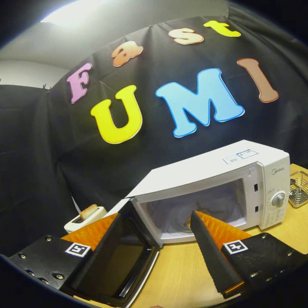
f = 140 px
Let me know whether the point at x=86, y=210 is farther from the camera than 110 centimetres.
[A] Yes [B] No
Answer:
[B] No
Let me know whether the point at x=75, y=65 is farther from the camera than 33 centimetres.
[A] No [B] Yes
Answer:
[B] Yes
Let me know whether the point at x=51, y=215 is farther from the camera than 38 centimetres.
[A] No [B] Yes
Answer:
[B] Yes
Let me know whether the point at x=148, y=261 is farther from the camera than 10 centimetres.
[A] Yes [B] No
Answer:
[A] Yes
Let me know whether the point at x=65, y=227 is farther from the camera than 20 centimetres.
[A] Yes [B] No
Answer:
[A] Yes
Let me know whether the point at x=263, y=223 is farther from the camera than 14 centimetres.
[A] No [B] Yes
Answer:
[B] Yes
